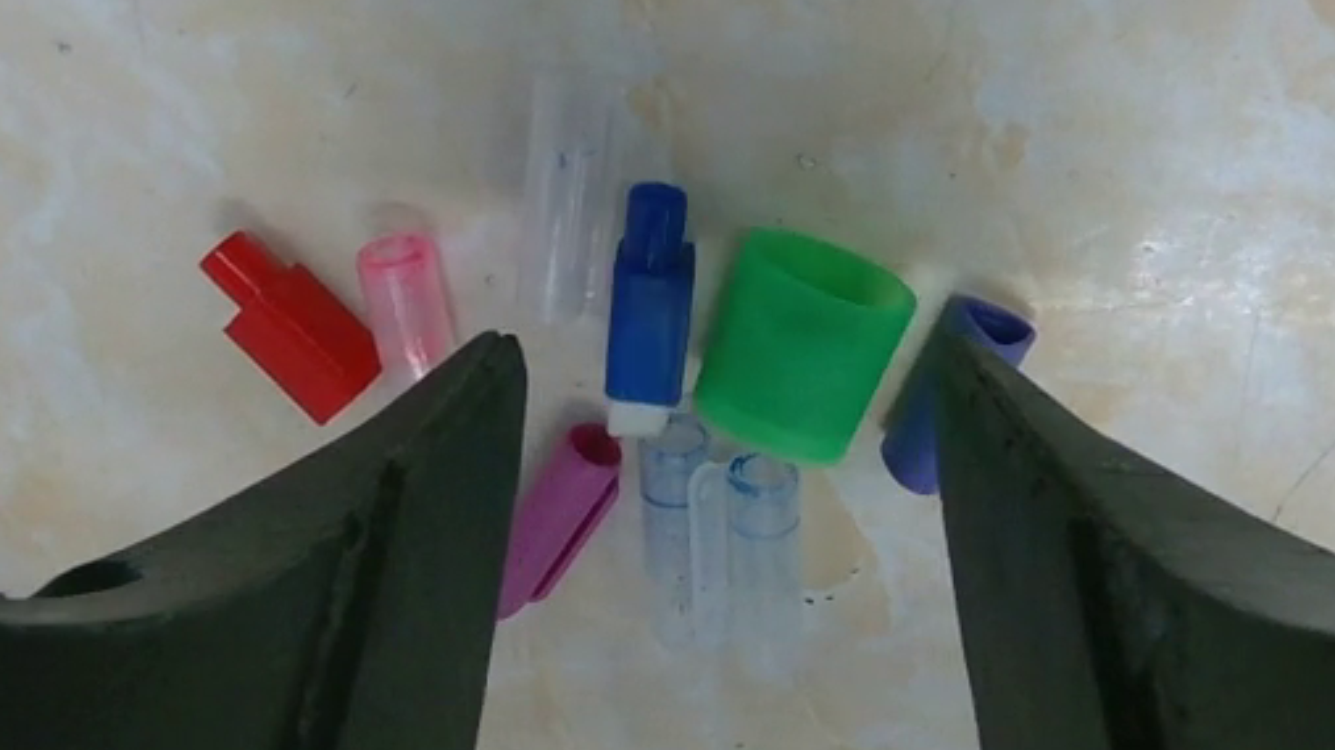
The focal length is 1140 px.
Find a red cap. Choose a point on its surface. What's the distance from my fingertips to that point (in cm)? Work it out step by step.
Where the fingertips would meet: at (726, 369), depth ≈ 14.9 cm
Red cap: at (293, 327), depth ≈ 18.6 cm
Forward = object depth - fingertip depth = 18.6 - 14.9 = 3.7 cm
Right of the fingertips ≈ -7.1 cm
Down from the fingertips ≈ -0.2 cm
Distance = √(forward² + right² + down²) = √(3.7² + (-7.1)² + (-0.2)²) = 8.0 cm
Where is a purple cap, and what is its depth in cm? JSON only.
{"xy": [564, 509], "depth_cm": 19.3}
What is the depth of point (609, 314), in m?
0.186
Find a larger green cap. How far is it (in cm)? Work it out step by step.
Location: (812, 319)
Edge pixels: (747, 444), (842, 250)
Apparent size = √((842 - 747)² + (444 - 250)²) = 216 px
Real size ≈ 3.3 cm
Depth = focal length · real size / apparent size = 1140 · 3.3 / 216 = 17.4 cm
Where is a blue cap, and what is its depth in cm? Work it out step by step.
Location: (649, 314)
Edge pixels: (642, 401), (662, 183)
Apparent size = √((662 - 642)² + (401 - 183)²) = 219 px
Real size ≈ 3.4 cm
Depth = focal length · real size / apparent size = 1140 · 3.4 / 219 = 17.7 cm
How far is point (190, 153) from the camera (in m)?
0.190
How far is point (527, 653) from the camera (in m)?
0.221
